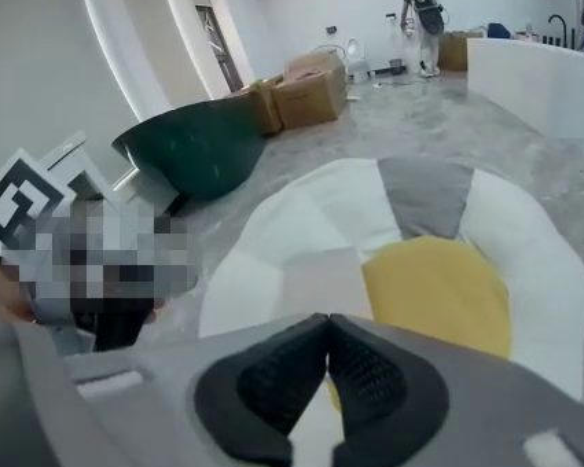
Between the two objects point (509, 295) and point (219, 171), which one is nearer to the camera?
point (509, 295)

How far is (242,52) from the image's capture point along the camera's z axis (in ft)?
7.657

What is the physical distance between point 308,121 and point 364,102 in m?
0.726

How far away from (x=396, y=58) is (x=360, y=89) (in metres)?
1.480

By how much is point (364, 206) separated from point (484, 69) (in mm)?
2116

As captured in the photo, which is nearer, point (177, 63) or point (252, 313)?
point (252, 313)

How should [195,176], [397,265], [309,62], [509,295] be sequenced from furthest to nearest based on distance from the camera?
[309,62], [195,176], [397,265], [509,295]

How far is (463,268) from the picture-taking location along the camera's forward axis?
317 mm

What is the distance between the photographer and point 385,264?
424 mm

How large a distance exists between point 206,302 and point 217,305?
0.120ft

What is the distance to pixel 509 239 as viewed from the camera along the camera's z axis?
10.84 inches

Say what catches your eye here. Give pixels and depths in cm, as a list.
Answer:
- dark green tub chair (199, 151): 119.4 cm
- small grey back cushion (426, 201): 44.5 cm

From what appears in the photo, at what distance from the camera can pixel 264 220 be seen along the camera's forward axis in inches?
24.16

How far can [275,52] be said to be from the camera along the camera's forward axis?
10.183ft

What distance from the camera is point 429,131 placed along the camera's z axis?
3.626 feet

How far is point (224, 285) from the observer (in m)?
0.526

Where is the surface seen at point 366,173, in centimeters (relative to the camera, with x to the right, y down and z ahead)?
(22.2, -18.1, 58.4)

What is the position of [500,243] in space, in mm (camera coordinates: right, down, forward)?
(405, 30, 287)
